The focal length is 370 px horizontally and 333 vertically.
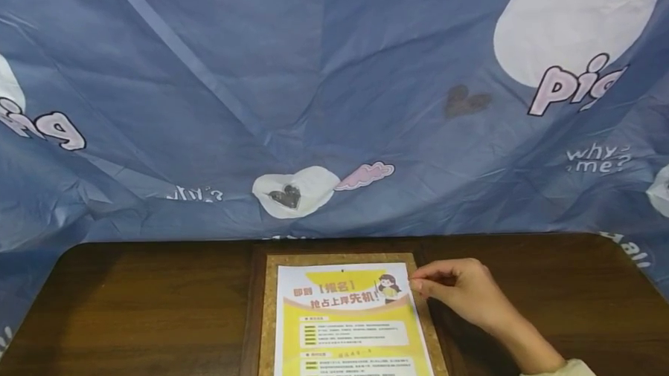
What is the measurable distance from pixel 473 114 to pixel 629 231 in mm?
425

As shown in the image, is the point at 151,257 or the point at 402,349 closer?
the point at 402,349

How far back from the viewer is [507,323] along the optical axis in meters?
0.39

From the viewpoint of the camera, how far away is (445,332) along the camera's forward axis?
0.53m

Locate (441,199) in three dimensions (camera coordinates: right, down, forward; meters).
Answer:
(0.164, 0.022, 0.595)

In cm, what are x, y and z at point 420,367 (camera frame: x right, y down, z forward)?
(11.4, 26.6, 48.7)

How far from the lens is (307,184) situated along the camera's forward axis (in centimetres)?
49.3

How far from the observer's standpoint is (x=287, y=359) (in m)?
0.48

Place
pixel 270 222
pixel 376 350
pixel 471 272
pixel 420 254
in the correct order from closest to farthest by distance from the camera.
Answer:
pixel 471 272
pixel 376 350
pixel 270 222
pixel 420 254

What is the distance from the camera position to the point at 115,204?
1.632 feet

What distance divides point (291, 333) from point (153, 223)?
30.0 centimetres

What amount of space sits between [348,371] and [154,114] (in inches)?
16.36

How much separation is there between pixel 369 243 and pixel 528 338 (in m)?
0.33

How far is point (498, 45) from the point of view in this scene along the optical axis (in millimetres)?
434

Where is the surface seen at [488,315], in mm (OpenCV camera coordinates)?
(162, 151, 400)

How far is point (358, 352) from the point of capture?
0.50 m

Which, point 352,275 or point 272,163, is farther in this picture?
point 352,275

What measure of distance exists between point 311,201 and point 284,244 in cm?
16.0

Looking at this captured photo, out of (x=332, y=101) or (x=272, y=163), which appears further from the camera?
(x=272, y=163)

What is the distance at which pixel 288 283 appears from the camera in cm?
58.1

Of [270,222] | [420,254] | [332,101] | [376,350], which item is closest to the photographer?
[332,101]

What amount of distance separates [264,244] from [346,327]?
21.3 centimetres

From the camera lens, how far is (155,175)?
0.45m
